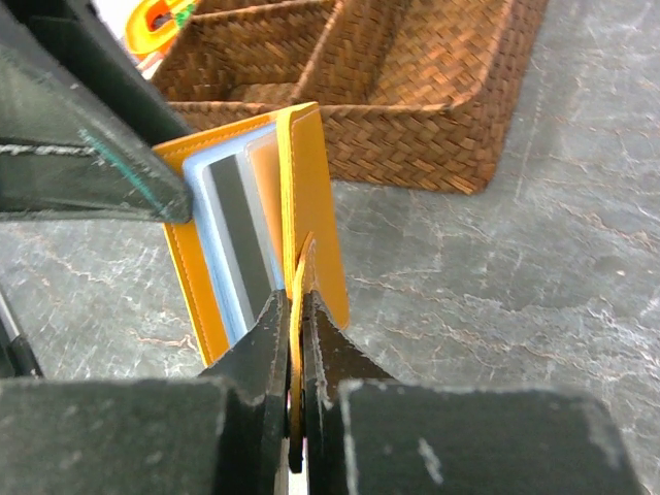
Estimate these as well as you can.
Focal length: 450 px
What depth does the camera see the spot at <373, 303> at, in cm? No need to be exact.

about 28 centimeters

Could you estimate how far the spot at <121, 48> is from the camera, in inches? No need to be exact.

about 7 inches

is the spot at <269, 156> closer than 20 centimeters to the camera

yes

